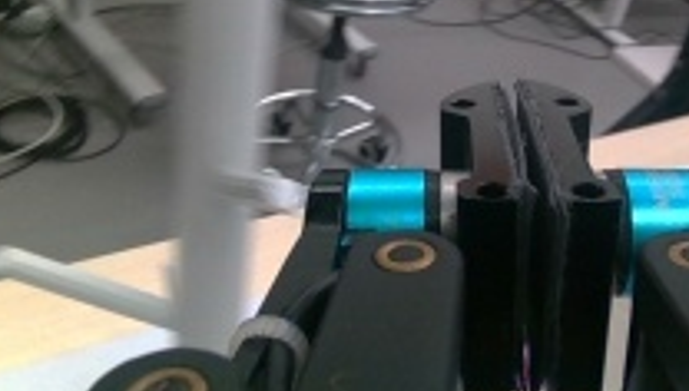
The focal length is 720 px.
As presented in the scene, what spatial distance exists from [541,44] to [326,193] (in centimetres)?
223.5

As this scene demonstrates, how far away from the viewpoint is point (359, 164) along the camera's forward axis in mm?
1494

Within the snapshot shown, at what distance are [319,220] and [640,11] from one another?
9.017 feet

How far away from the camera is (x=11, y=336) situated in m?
0.38

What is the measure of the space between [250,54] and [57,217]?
1266 millimetres

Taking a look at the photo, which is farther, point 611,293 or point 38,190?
point 38,190

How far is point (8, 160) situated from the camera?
55.60 inches

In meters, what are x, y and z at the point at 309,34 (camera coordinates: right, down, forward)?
(-0.090, -0.447, 1.995)

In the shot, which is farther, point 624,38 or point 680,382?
point 624,38

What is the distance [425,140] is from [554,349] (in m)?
1.62

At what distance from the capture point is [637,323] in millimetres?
76

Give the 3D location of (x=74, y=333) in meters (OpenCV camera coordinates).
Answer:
(-0.131, 0.067, 0.383)

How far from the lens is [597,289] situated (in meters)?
0.08

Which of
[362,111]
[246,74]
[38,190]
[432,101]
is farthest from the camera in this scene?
[432,101]

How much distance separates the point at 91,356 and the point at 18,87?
52.66 inches

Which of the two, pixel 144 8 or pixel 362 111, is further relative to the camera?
pixel 144 8

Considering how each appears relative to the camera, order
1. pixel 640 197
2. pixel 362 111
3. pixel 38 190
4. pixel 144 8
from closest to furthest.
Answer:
1. pixel 640 197
2. pixel 38 190
3. pixel 362 111
4. pixel 144 8

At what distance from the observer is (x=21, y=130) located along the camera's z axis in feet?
4.84

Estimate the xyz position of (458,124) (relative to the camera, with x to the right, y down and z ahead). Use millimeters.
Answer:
(17, -10, 103)

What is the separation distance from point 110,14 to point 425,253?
196.5cm

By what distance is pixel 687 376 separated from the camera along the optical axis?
6.3 centimetres

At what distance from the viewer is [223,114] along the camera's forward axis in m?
0.16

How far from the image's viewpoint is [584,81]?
203.7 cm
